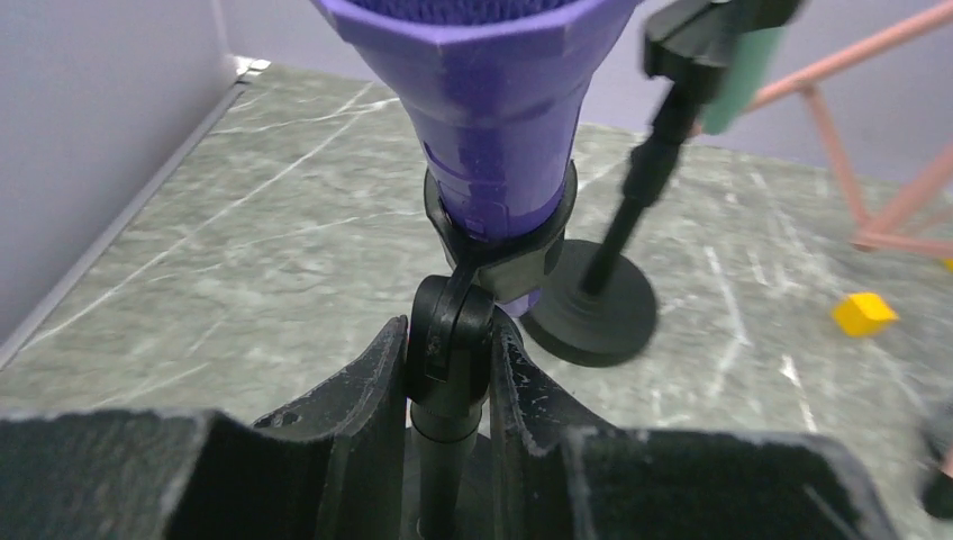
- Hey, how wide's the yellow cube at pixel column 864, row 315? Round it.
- 4 centimetres wide.
